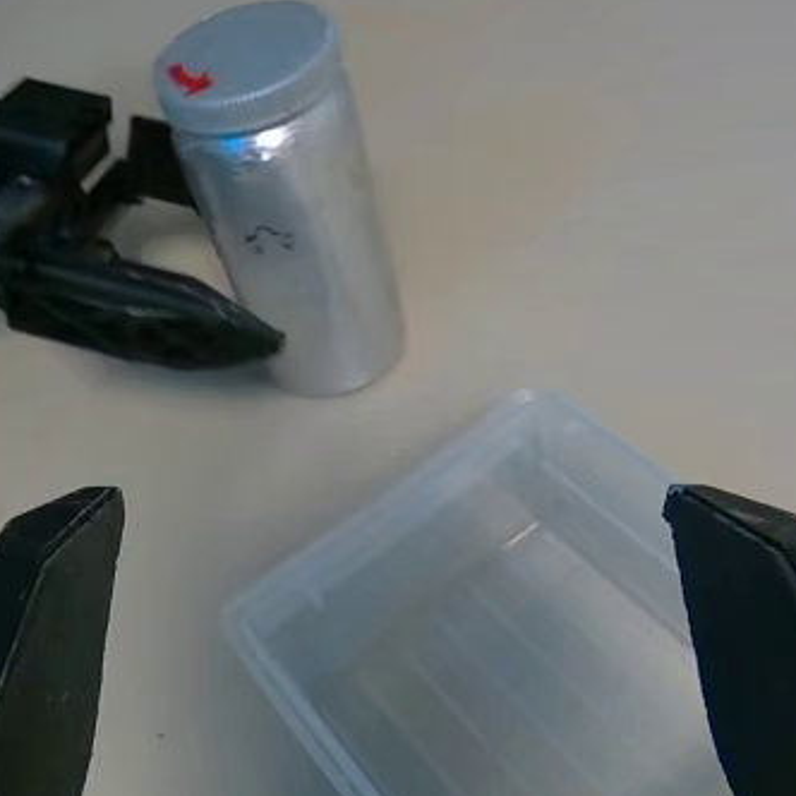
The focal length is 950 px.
Q1. Report the longest visible dimension of the bottle. Answer in cm.
A1. 11.8 centimetres

Q2. What's the distance between the bottle and the box (cm)?
A2. 13.1 centimetres

Q3. will need to grip the bottle, how wide is it
Answer in cm.
A3. 4.7 centimetres

Q4. How far away from the viewer does the box sit (cm)?
A4. 24.1 centimetres

